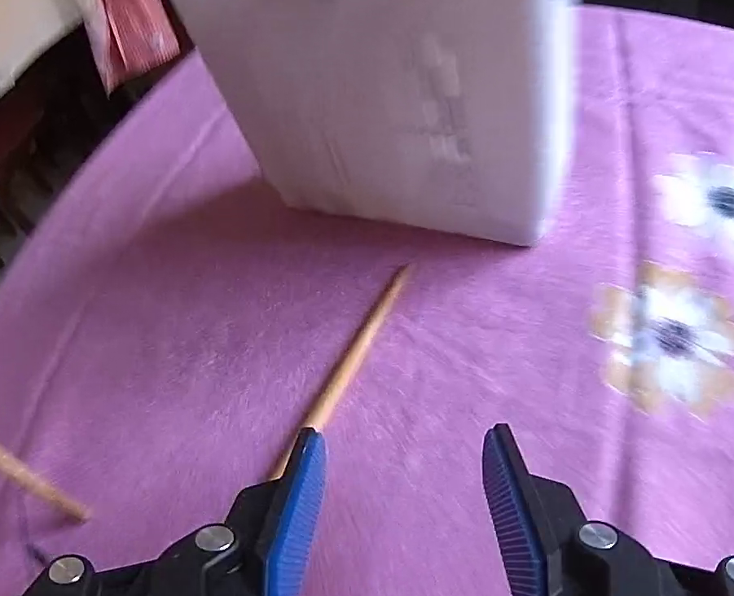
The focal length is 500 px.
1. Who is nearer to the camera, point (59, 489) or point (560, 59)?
Point (560, 59)
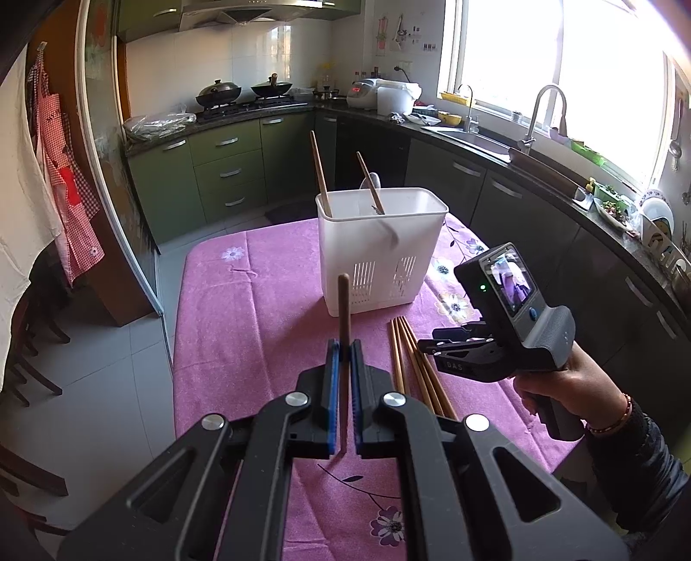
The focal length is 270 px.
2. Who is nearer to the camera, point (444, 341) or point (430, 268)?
Point (444, 341)
